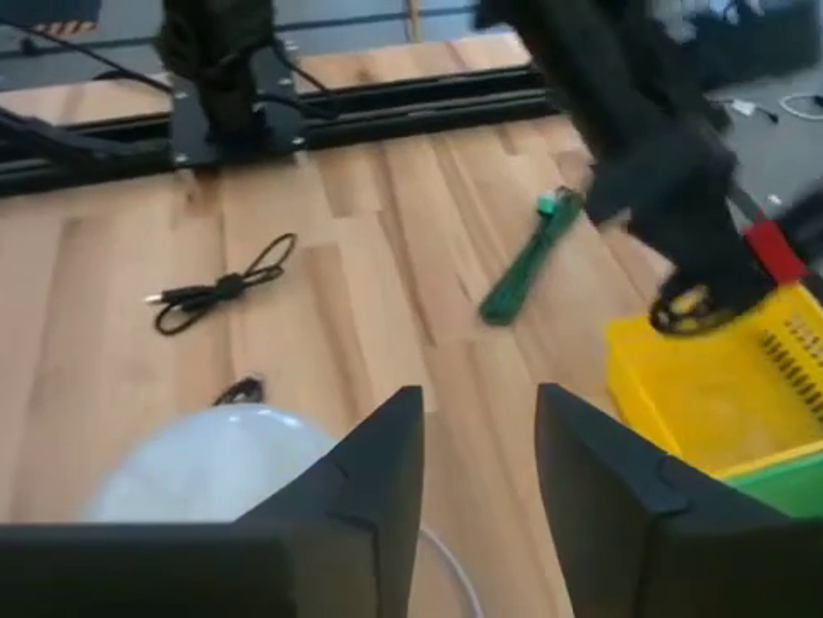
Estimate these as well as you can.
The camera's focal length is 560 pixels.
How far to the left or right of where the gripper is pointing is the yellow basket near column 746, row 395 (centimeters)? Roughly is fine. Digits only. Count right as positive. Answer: 21
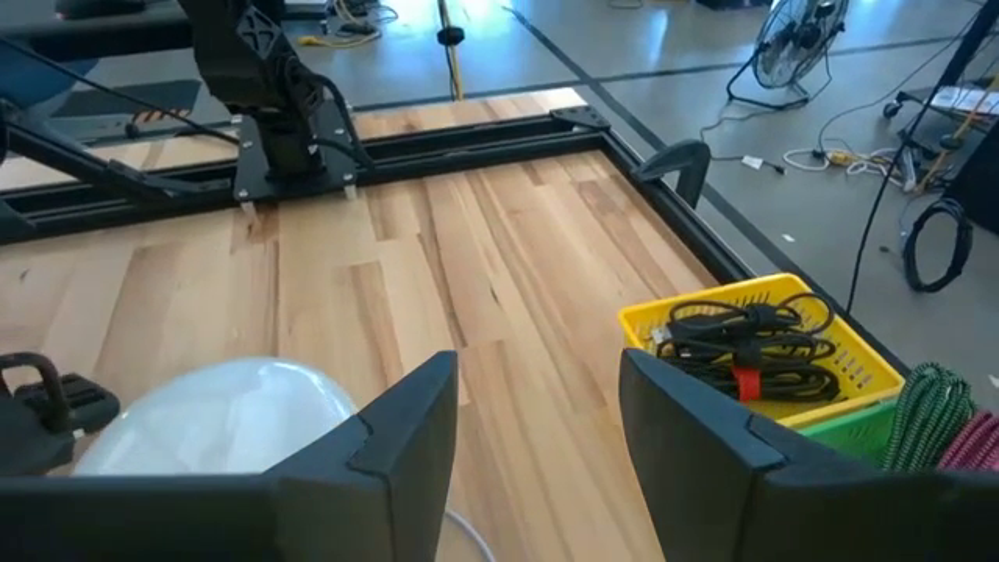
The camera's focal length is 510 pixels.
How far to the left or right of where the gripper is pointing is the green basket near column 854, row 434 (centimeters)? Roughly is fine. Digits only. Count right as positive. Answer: 20
